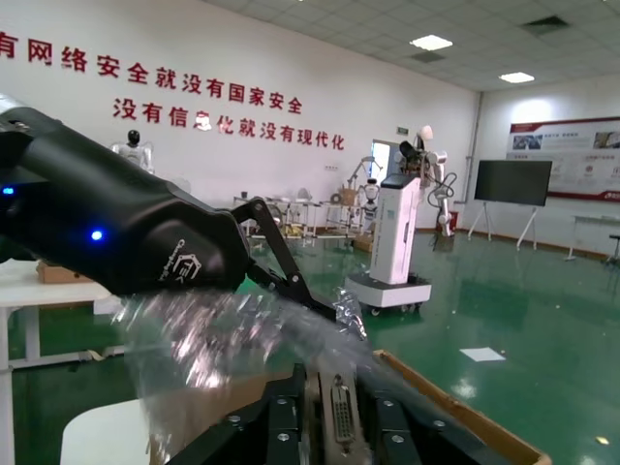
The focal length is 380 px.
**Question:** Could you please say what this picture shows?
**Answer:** A robot arm and a gripper are near shiny clear plastic and a cardboard box in a large room with a green floor, a wheeled white robot, a black screen on a stand and red Chinese lettering on the wall.

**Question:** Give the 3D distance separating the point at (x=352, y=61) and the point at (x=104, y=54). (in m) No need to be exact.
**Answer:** About 3.8 m.

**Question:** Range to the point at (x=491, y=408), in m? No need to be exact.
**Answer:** 2.0 m from the camera.

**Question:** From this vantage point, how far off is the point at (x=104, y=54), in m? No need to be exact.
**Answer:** Close to 4.9 m.

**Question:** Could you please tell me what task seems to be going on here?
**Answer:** Handling clear plastic packaging over a box

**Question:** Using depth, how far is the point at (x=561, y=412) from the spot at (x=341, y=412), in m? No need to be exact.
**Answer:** It comes to 2.5 m.

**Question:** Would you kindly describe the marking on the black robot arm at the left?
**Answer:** It has a white house-like outline logo with some small white lettering beside it.

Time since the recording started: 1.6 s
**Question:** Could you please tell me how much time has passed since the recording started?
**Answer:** 1.6 seconds have passed since the recording started.

